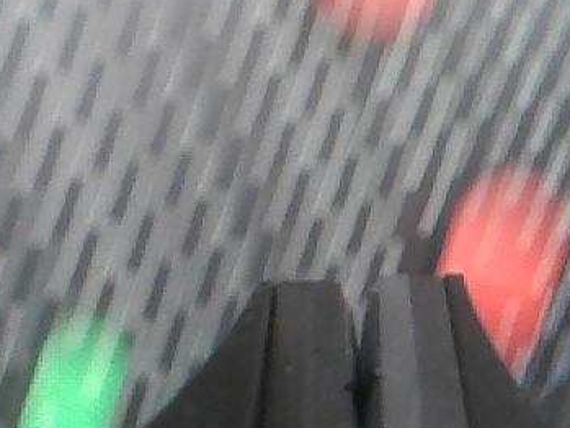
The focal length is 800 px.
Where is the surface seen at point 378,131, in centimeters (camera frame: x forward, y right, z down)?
(25.5, 3.0, -2.6)

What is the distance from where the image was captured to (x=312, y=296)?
0.109 m

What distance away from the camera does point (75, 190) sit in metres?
0.241

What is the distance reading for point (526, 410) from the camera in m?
0.084

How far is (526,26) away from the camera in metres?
0.259

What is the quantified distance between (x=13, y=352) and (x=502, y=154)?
0.524ft

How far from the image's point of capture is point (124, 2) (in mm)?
237

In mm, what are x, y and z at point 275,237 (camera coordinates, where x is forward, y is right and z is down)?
(251, -3, 7)

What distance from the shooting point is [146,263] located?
24.6 cm

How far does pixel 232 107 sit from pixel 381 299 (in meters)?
0.150

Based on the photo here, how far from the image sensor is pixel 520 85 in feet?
0.856

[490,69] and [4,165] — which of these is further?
[490,69]

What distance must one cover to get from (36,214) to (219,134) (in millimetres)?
56

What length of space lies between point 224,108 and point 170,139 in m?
0.018

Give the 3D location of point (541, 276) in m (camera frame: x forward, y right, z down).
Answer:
(0.250, 0.080, 0.020)

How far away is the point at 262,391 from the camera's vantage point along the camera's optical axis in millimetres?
90

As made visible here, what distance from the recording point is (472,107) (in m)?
0.259
